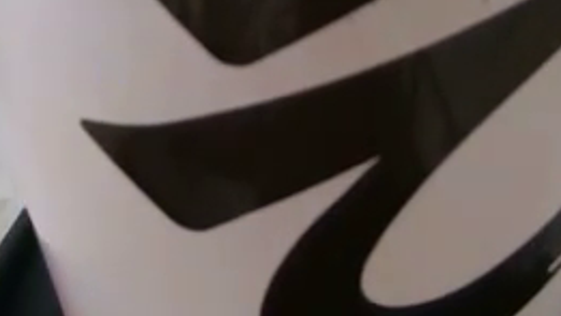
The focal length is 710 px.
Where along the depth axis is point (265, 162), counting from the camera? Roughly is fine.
5 cm
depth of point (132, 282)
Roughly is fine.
7 cm
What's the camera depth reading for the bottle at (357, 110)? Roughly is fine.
5 cm
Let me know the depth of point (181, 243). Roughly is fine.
6 cm
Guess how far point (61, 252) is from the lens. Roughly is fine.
7 cm
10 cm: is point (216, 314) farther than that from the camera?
no
